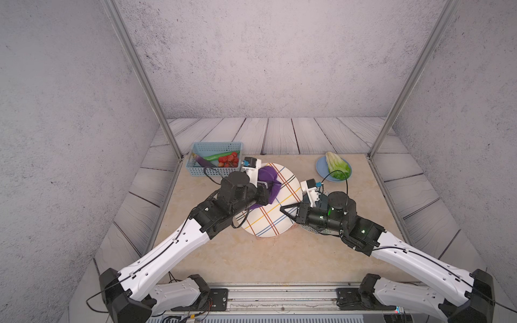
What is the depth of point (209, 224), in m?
0.472
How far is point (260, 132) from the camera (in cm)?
115.0
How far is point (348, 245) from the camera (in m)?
0.534
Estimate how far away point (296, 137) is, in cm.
117.7
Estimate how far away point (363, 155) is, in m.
1.245
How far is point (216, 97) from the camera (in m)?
0.992
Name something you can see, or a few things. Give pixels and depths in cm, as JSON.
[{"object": "purple eggplant", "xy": [203, 163], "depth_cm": 117.2}]
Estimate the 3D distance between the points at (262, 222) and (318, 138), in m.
0.693
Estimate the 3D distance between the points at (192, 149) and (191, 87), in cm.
35.6
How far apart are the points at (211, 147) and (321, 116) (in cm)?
65.8
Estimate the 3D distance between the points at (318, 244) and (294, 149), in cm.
57.5
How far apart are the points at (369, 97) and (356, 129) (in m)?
0.193
